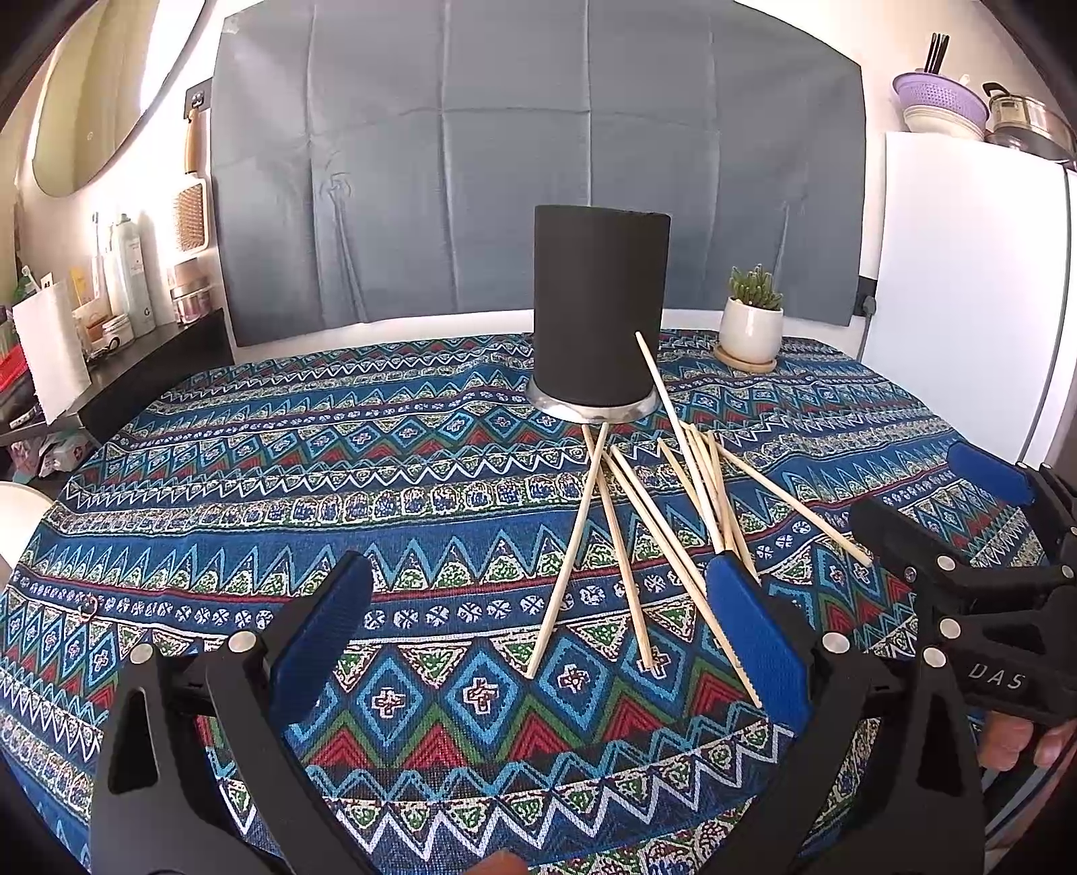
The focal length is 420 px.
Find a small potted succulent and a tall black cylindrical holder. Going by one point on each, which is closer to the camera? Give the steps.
Small potted succulent: pixel (749, 332), depth ~ 42.2 cm
Tall black cylindrical holder: pixel (600, 262), depth ~ 27.0 cm
Compare the depths: 27.0 < 42.2
Answer: tall black cylindrical holder
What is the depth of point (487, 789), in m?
0.104
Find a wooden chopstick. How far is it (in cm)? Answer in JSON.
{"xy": [604, 433], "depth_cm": 29.1}
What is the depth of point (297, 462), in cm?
27.3
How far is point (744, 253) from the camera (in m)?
0.591
